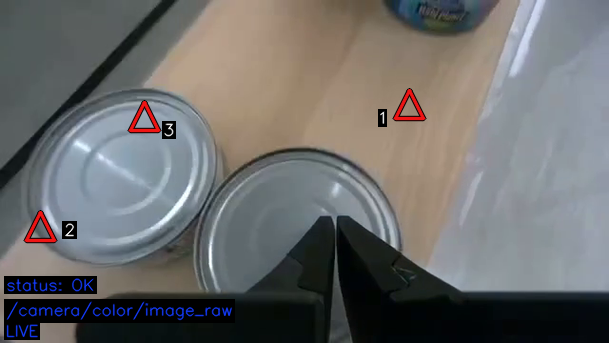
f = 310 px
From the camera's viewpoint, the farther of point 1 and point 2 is point 1.
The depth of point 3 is 138mm.
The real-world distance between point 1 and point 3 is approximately 139mm.
